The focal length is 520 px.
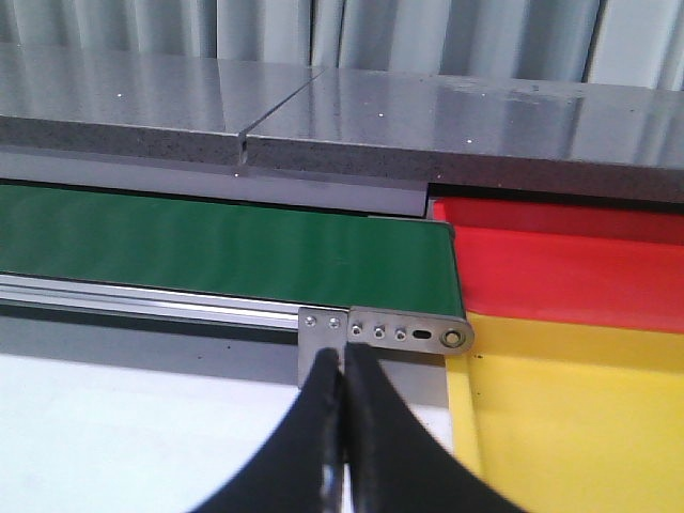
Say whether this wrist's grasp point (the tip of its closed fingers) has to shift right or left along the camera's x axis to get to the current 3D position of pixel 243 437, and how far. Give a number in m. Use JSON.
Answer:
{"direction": "left", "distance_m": 0.063}

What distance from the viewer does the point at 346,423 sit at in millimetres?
89

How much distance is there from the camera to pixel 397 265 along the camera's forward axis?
1.307 feet

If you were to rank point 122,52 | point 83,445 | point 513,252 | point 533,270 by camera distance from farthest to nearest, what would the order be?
point 122,52
point 513,252
point 533,270
point 83,445

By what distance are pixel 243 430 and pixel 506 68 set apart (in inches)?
41.89

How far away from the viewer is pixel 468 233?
0.614 m

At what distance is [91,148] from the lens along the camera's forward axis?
2.118 feet

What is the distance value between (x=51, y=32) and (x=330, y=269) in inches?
49.54

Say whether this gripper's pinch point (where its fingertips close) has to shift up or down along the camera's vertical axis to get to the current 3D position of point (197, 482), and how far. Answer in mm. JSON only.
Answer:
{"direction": "down", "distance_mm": 104}

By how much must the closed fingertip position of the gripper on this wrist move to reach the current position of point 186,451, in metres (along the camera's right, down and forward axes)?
(-0.095, 0.094, 0.206)

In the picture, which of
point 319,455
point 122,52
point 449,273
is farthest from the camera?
point 122,52

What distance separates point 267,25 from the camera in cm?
117.8

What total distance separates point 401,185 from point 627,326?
298mm

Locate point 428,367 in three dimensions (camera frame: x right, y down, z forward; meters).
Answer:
(0.067, 0.093, 0.398)

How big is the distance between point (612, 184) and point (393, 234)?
288 mm

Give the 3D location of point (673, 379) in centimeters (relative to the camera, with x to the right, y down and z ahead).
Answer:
(24.8, 10.0, 39.2)

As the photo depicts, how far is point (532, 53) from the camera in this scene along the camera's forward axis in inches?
45.47

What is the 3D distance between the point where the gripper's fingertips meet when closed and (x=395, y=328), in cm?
22.7

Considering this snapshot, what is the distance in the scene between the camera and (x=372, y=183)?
630 mm

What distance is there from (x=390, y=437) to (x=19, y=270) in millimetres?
372

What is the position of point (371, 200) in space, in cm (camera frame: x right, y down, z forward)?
(4.0, -5.4, 64.3)

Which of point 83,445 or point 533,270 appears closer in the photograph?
point 83,445

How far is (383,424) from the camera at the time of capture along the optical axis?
8.1 cm

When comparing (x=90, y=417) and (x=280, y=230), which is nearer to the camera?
(x=90, y=417)

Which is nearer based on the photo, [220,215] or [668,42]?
[220,215]

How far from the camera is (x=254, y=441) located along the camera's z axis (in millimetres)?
330

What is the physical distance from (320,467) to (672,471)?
33.6cm
